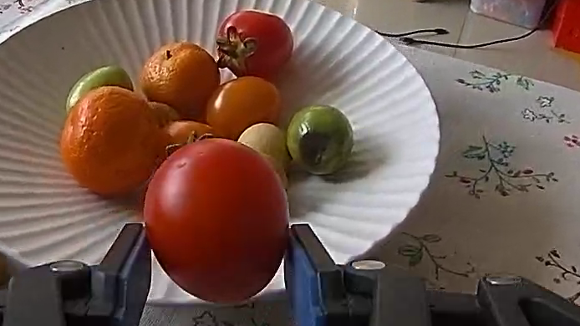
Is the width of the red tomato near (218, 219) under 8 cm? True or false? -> true
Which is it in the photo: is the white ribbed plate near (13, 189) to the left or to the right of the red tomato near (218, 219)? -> left
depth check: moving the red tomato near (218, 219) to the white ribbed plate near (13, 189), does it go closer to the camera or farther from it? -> farther
